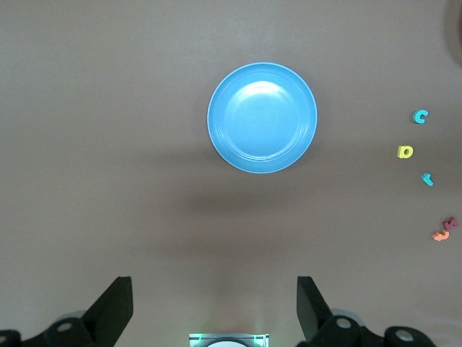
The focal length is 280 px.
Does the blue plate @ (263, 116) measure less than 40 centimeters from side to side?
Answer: yes
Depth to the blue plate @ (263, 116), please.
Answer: Approximately 518 millimeters.
